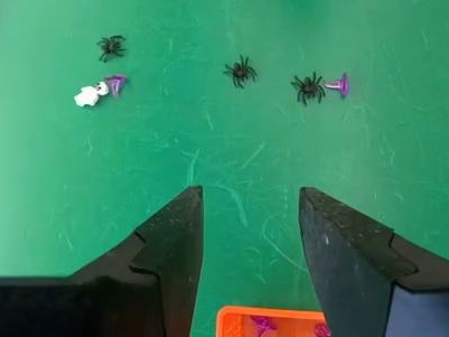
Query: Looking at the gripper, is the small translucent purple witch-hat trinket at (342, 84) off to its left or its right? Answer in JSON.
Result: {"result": "right"}
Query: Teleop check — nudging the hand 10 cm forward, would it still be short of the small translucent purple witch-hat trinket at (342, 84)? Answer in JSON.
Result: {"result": true}
